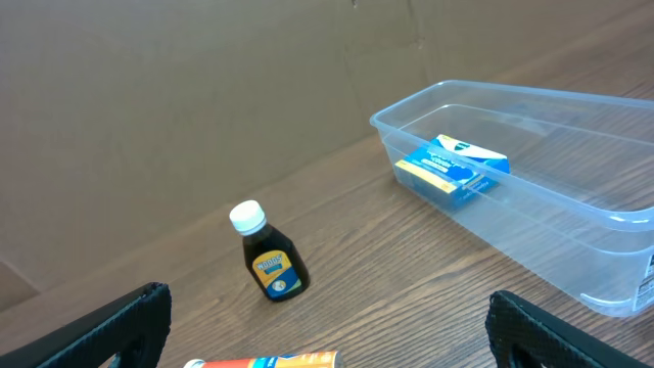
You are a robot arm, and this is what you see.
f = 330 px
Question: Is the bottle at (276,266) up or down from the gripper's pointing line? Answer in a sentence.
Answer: The gripper should go down.

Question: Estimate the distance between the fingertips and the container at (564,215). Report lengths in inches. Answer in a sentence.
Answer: That's about 7.3 inches.

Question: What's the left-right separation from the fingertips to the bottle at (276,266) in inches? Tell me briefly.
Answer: Approximately 2.0 inches to the left.

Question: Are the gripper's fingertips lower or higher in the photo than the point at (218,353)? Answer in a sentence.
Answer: The gripper's fingertips are higher in the photo.

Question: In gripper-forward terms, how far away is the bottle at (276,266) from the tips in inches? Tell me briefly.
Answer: 7.4 inches ahead.

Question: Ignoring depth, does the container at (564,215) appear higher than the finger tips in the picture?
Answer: Yes.

